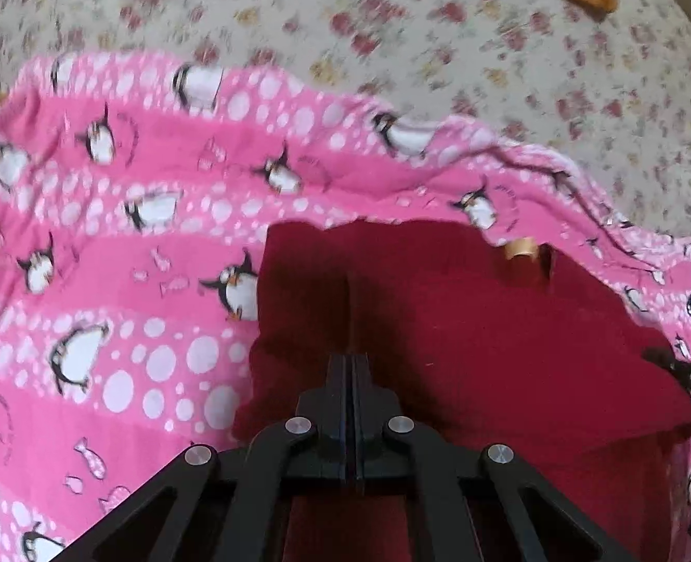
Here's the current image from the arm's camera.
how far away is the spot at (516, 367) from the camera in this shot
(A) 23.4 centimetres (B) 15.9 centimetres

B

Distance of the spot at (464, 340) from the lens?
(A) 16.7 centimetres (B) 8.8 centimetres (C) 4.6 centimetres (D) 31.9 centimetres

A

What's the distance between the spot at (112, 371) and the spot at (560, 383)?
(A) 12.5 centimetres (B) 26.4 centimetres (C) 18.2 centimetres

B

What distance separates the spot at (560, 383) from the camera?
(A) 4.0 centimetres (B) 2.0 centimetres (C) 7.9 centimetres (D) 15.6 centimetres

D

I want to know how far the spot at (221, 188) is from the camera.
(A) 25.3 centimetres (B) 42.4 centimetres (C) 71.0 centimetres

A

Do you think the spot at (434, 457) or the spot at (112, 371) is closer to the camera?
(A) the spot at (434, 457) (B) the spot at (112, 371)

A

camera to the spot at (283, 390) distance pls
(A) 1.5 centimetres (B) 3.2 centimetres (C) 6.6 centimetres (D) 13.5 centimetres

D

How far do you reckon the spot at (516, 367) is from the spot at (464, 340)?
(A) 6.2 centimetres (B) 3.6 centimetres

B

